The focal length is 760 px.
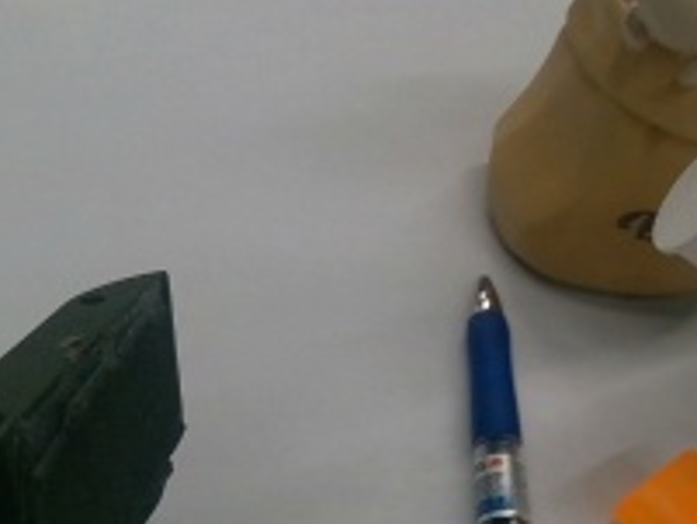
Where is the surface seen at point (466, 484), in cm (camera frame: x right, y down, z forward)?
(2.8, 5.2, 17.3)

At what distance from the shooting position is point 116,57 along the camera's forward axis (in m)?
0.256

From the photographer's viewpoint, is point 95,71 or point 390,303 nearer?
point 390,303

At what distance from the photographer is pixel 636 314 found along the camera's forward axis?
0.224 m

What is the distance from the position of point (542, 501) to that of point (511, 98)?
0.558ft

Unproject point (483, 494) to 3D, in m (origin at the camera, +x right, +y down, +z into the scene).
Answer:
(0.030, 0.052, 0.164)

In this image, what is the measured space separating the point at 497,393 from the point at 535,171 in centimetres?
6.7

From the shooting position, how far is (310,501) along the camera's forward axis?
0.532 feet

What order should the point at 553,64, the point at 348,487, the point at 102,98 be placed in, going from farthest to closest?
the point at 102,98 → the point at 553,64 → the point at 348,487

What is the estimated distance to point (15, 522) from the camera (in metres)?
0.064

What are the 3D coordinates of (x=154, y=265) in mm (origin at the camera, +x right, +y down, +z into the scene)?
(-50, 1, 198)

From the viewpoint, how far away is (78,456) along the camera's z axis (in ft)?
0.232

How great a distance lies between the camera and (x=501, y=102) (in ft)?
0.946

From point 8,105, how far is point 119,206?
51 mm

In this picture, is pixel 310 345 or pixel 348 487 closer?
pixel 348 487

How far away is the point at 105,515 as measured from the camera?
7.6cm

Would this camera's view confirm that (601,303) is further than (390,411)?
Yes

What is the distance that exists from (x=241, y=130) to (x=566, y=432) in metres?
0.136

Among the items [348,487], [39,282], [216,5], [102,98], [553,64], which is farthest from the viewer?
[216,5]

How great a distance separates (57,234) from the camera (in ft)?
0.653

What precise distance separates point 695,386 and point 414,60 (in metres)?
0.161

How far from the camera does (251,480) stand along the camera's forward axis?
163mm

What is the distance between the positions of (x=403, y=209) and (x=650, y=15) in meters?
0.093
